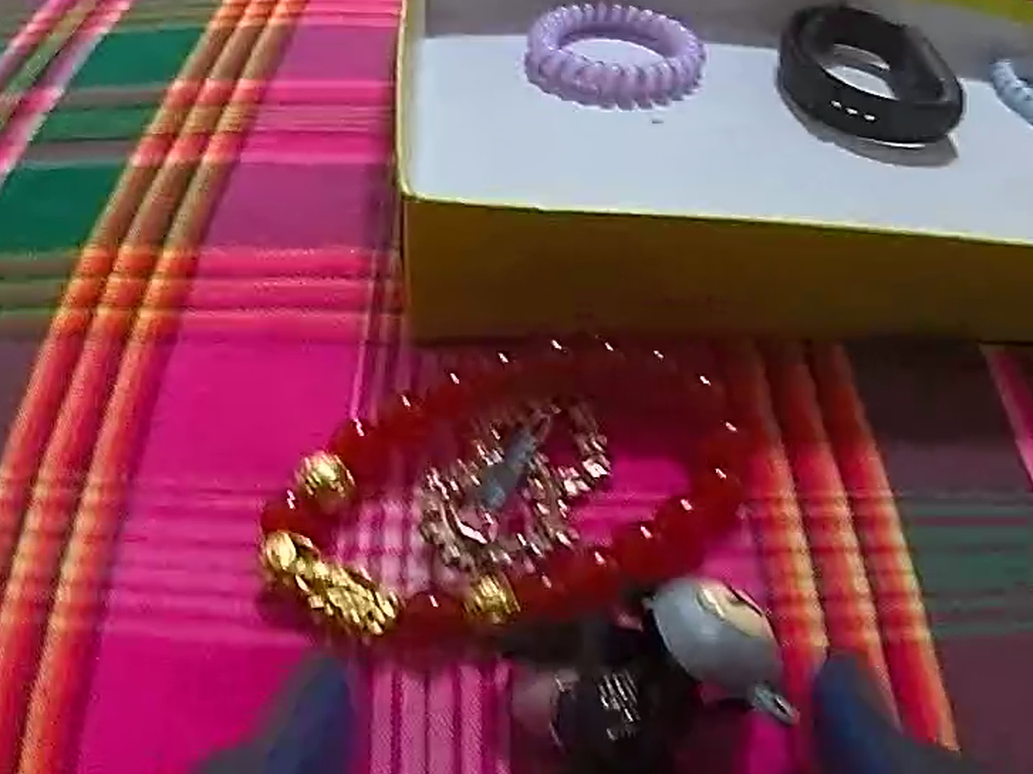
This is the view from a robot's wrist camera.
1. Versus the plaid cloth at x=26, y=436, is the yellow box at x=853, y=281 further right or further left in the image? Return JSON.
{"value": "right"}
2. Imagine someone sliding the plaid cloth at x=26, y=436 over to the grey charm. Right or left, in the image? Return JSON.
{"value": "right"}
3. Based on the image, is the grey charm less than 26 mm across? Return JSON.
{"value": true}
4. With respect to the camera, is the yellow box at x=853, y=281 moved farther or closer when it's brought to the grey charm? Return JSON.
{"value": "closer"}
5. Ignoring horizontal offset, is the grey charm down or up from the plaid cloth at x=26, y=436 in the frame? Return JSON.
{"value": "down"}
